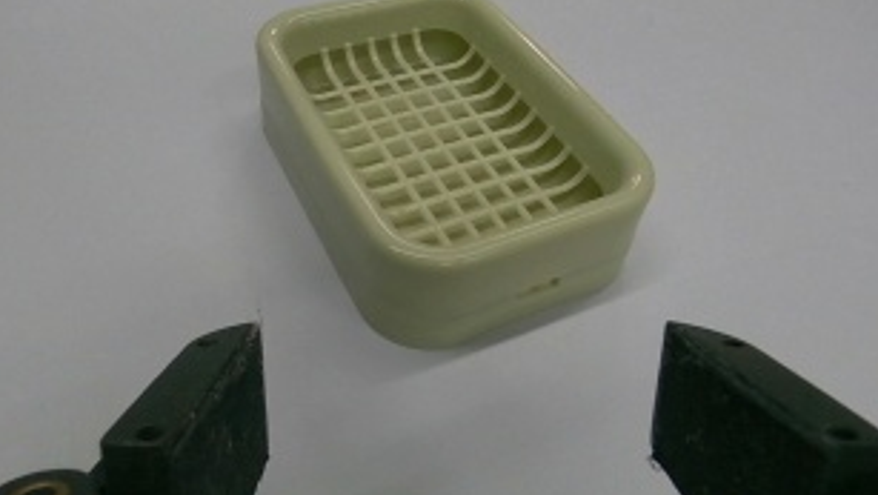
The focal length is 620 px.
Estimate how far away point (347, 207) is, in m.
0.161
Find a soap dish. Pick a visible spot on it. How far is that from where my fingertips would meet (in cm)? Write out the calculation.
Where the fingertips would meet: at (447, 370), depth ≈ 11.4 cm
Soap dish: at (453, 158), depth ≈ 19.2 cm
Forward = object depth − fingertip depth = 19.2 − 11.4 = 7.8 cm
Right of the fingertips ≈ 0.8 cm
Down from the fingertips ≈ -6.0 cm
Distance = √(forward² + right² + down²) = √(7.8² + 0.8² + (-6.0)²) = 9.9 cm
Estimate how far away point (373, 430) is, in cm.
15.7
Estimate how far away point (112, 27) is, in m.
0.254
